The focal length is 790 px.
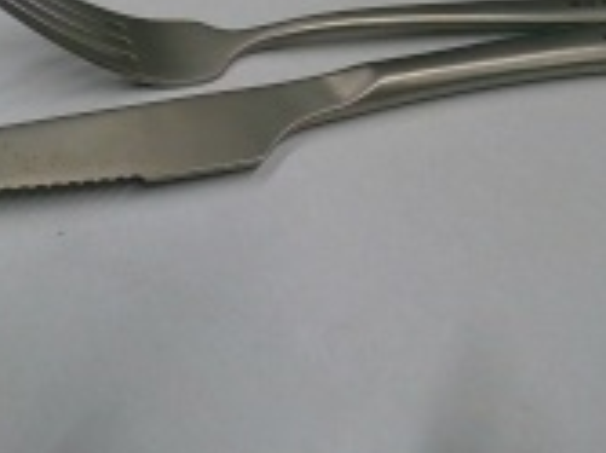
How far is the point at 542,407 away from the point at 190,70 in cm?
10.4

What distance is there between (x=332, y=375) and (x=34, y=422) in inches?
2.04

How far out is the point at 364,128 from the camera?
0.18 m

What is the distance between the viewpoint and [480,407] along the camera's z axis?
0.14m

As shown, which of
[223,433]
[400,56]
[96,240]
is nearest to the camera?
[223,433]

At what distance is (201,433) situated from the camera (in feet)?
0.42

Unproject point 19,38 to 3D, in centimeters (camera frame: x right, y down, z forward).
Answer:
(-6.7, -4.5, 18.2)

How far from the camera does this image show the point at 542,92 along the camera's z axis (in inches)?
8.11

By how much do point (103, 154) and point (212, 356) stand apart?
49 mm

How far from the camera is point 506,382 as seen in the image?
147 mm

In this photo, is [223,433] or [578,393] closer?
[223,433]

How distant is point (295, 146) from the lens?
17.6 centimetres

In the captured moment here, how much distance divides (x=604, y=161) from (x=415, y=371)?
0.08m

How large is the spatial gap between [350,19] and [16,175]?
9.5cm

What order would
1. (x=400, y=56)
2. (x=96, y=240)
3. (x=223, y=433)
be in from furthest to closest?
(x=400, y=56), (x=96, y=240), (x=223, y=433)

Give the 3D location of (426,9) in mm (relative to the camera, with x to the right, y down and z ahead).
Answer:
(30, -55, 210)

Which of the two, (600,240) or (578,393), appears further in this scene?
(600,240)

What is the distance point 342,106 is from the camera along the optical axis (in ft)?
0.60

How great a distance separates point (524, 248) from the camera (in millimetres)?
170

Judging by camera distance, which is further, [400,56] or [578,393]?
[400,56]

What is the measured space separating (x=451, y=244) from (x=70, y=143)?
8.0cm

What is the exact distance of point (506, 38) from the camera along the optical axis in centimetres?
21.7

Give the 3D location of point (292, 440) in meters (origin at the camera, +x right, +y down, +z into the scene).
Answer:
(-0.002, 0.036, 0.130)
